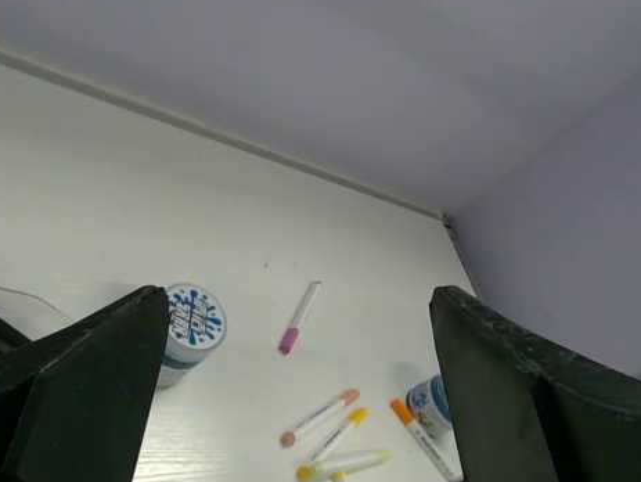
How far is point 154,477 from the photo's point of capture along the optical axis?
417 millimetres

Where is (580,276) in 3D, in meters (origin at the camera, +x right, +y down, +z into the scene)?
(0.429, 0.058, 0.888)

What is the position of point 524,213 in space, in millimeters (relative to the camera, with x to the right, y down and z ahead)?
(372, -49, 987)

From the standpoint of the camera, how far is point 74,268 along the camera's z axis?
47.9 centimetres

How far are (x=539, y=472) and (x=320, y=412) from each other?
500 millimetres

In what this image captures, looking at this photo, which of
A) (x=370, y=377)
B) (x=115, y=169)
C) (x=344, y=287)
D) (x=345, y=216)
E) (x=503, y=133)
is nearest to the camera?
(x=115, y=169)

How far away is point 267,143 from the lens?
0.822 m

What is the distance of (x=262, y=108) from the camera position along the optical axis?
0.763 m

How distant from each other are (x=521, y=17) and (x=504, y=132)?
233 mm

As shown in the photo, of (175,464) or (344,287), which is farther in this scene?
(344,287)

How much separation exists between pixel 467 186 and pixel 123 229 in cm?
69.9

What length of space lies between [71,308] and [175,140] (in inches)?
11.16

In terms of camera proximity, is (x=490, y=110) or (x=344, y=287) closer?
(x=344, y=287)

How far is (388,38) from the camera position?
2.345 ft

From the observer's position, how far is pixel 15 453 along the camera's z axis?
0.077 m

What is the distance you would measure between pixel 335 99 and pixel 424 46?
142 millimetres

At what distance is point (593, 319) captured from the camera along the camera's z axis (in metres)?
0.860

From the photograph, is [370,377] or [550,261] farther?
[550,261]

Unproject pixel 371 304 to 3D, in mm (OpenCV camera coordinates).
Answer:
(69, 85, 737)

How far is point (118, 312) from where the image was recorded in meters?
0.119

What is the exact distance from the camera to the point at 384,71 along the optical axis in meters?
0.762

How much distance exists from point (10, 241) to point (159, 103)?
1.045 feet

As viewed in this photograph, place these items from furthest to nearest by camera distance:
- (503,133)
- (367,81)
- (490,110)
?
(503,133), (490,110), (367,81)
